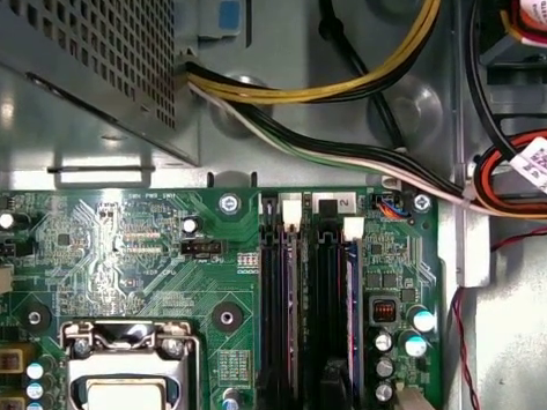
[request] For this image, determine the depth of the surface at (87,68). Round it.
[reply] about 8 centimetres
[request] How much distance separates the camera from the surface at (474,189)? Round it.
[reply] about 15 centimetres
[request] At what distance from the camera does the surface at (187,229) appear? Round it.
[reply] about 17 centimetres
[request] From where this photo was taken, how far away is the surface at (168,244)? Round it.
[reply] about 18 centimetres
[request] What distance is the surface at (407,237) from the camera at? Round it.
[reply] about 17 centimetres
